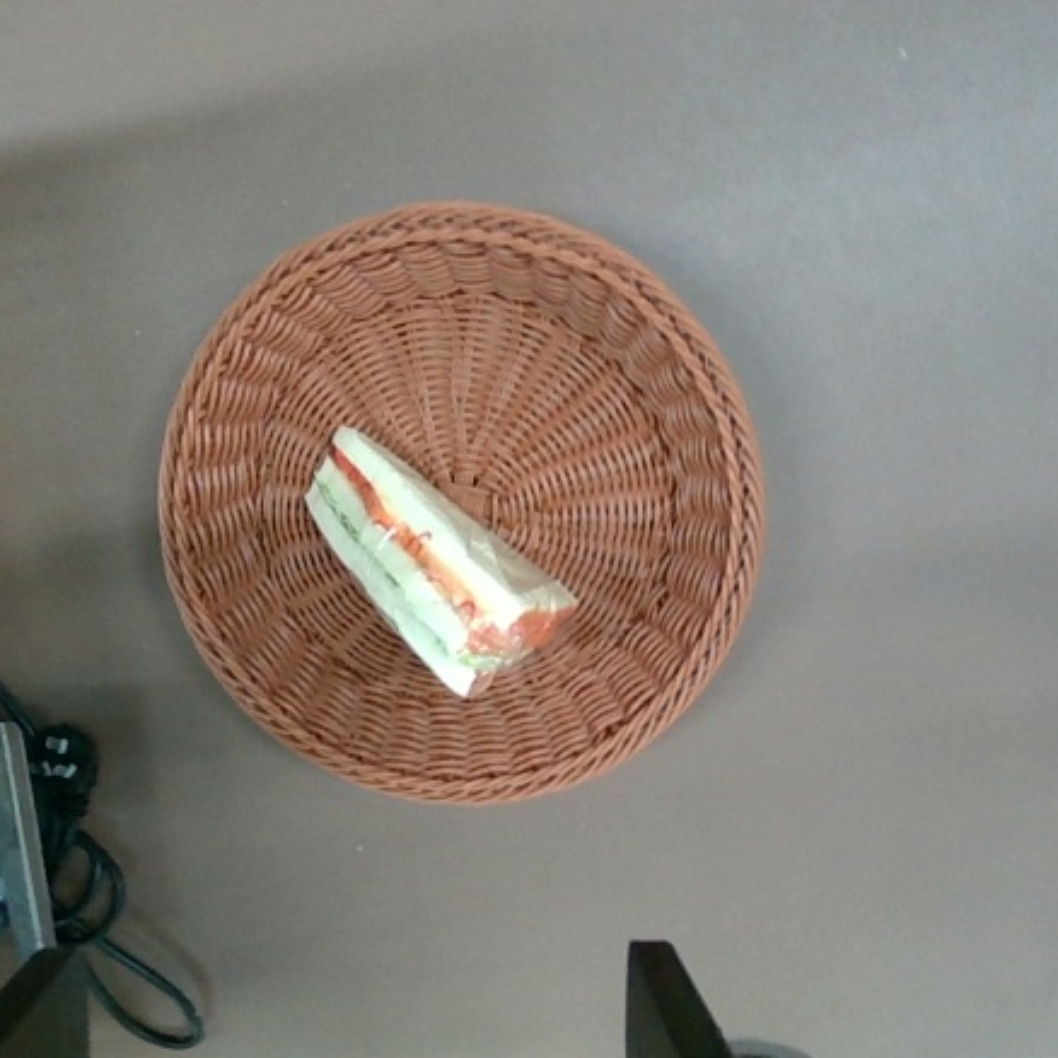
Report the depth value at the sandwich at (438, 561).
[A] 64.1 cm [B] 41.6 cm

[B]

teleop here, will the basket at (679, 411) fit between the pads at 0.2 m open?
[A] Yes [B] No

[B]

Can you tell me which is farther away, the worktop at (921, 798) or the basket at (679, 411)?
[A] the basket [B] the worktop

[B]

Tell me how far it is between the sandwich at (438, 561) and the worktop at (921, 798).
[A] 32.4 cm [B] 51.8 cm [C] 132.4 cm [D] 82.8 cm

[A]

